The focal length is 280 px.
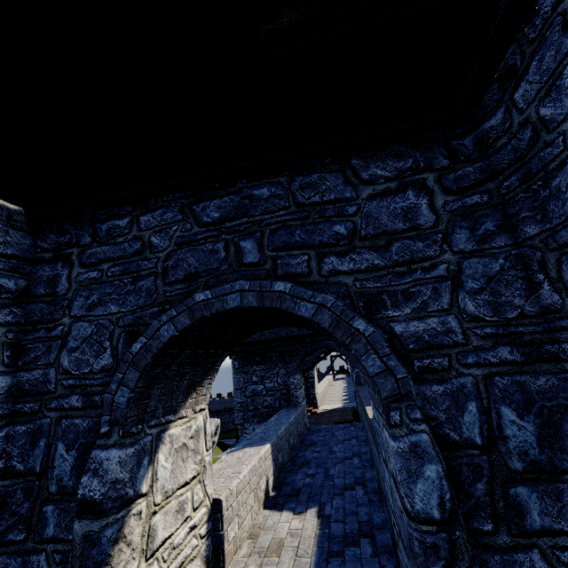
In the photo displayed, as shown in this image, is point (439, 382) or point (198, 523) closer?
point (439, 382)

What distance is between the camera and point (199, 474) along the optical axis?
442 centimetres

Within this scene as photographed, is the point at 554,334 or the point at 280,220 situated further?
the point at 280,220

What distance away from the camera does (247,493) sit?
562 centimetres

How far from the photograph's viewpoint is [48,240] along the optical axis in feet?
13.3

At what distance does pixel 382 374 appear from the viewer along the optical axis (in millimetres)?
2697

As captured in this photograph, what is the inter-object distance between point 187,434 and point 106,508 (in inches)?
59.5

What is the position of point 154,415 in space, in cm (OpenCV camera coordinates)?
(-165, 168, 363)

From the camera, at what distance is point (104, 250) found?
3867 millimetres

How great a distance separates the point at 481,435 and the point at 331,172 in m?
3.08

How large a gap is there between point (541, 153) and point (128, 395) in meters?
4.64

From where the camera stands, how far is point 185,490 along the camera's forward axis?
400cm

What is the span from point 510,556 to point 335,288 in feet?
8.55

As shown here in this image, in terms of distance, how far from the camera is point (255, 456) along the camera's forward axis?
660 centimetres

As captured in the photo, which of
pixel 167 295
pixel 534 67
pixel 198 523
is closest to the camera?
pixel 534 67

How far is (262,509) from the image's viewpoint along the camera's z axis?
6.24 metres

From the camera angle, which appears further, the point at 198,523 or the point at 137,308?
the point at 198,523

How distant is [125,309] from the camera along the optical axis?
3568mm

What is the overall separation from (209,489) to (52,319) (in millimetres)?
3541

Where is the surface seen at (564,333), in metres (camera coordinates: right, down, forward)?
(2.36, 0.41, 2.39)

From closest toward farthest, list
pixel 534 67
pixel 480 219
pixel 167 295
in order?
pixel 534 67 < pixel 480 219 < pixel 167 295

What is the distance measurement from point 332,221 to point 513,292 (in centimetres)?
190

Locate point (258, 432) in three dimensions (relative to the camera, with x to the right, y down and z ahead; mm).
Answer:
(-804, 4723, 9023)
